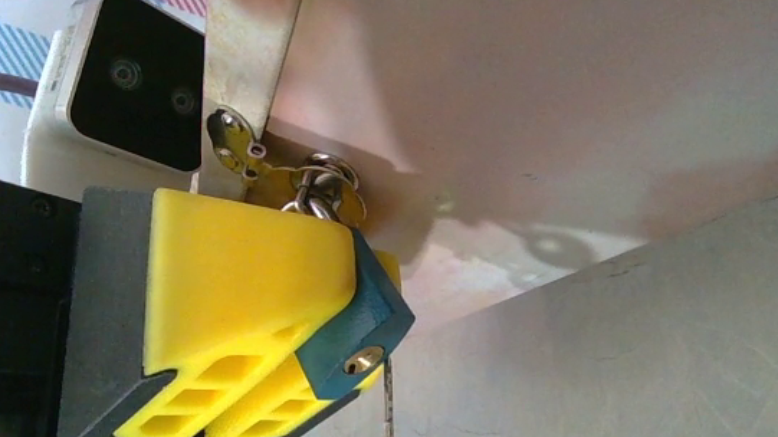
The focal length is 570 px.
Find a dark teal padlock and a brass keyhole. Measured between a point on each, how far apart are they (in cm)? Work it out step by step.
Dark teal padlock: pixel (373, 306), depth ≈ 10.0 cm
Brass keyhole: pixel (358, 361), depth ≈ 10.4 cm
Difference across the image ≈ 1.1 cm
Depth difference = 10.4 − 10.0 = 0.4 cm
Distance = √(difference across the image² + depth difference²) = √(1.1² + 0.4²) = 1.2 cm
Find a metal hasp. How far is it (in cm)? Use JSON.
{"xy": [229, 134], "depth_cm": 11.2}
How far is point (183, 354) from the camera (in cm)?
9.3
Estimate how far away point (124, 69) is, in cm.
15.2
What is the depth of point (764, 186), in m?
0.082
